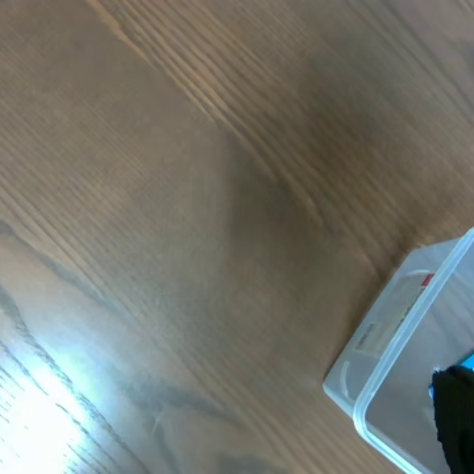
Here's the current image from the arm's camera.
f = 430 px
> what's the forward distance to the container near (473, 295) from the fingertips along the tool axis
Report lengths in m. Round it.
approx. 0.28 m
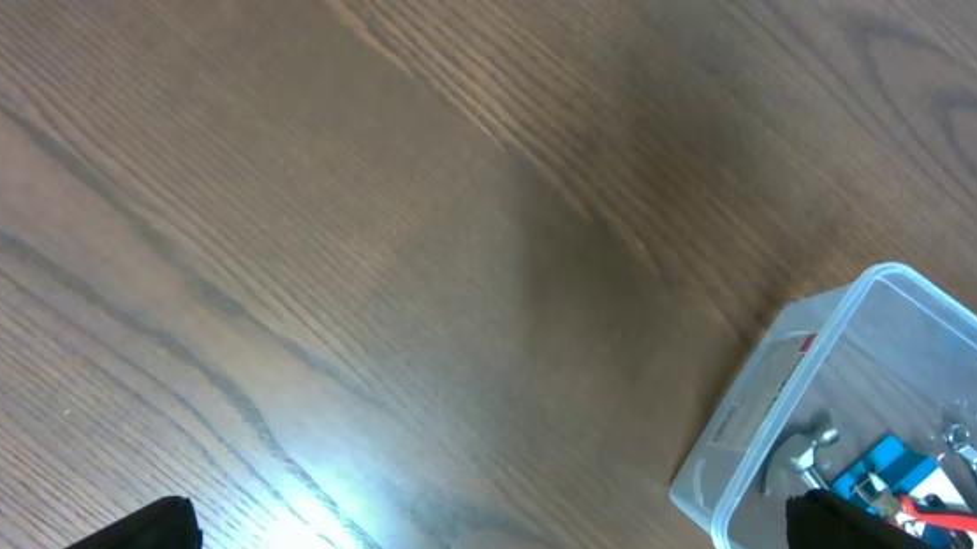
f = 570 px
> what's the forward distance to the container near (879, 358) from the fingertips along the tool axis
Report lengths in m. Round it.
approx. 0.28 m
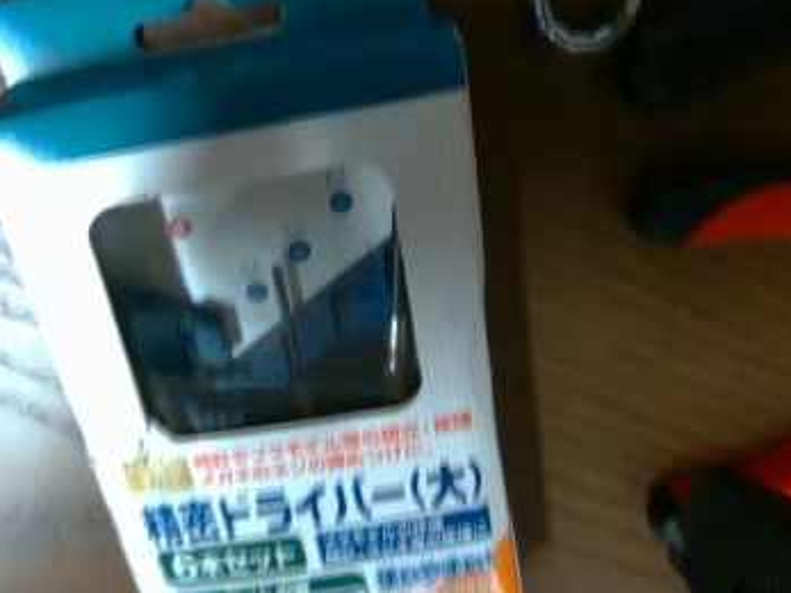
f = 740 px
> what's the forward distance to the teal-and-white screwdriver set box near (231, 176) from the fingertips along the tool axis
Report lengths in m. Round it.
approx. 0.04 m
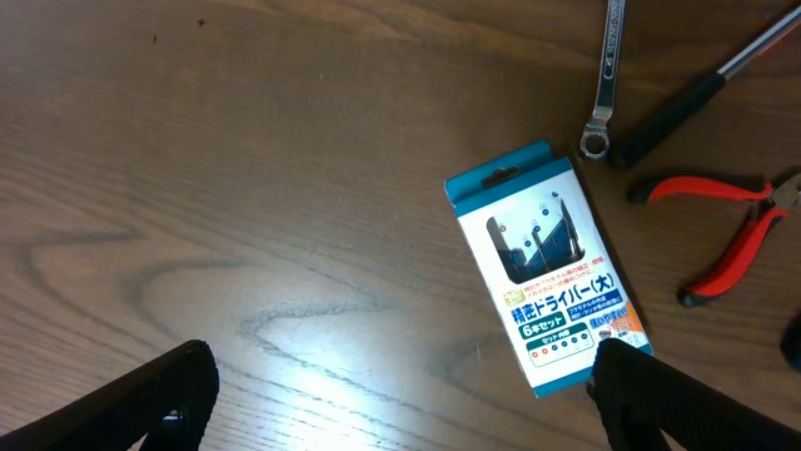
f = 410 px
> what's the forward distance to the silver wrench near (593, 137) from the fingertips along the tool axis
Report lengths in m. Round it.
approx. 0.19 m
